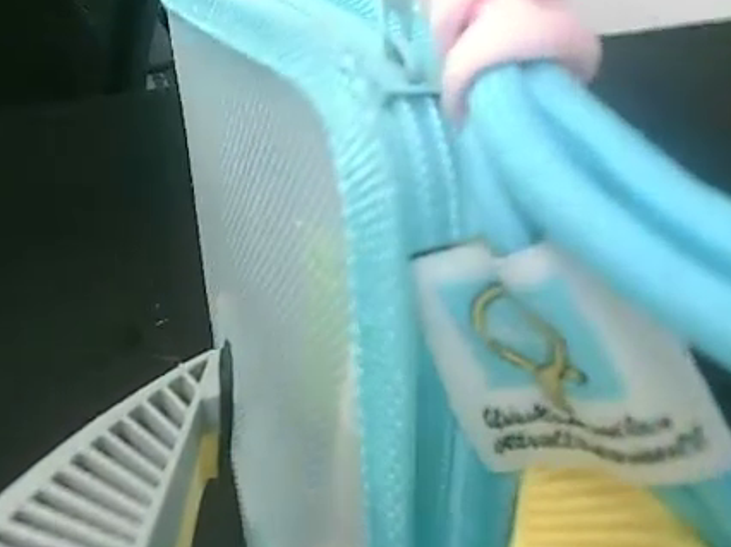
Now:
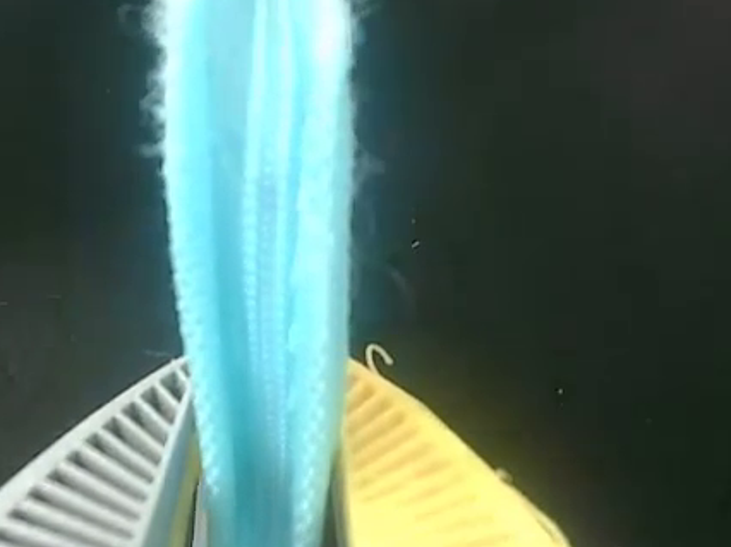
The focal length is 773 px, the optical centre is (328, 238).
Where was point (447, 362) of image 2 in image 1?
hidden
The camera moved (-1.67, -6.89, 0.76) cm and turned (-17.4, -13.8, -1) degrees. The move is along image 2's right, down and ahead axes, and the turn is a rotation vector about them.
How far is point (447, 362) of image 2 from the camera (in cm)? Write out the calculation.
Match in image 1: hidden, so can't triangulate
Estimated depth ≈ 26.6 cm
